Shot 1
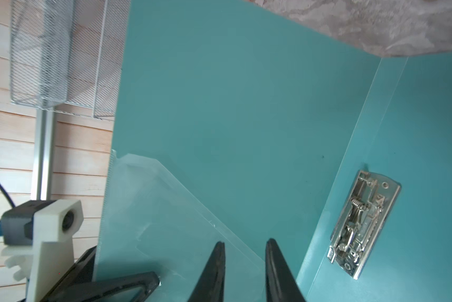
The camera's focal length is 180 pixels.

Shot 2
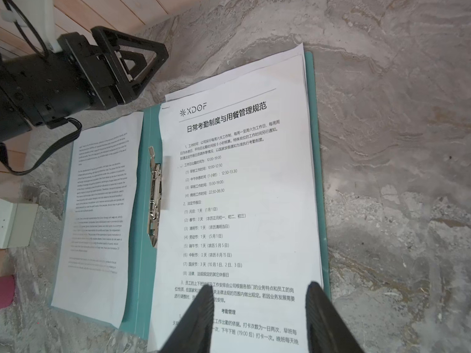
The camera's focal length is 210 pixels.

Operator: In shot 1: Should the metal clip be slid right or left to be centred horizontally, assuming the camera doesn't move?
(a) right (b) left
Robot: b
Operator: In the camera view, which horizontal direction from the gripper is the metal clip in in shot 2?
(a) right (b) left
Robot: b
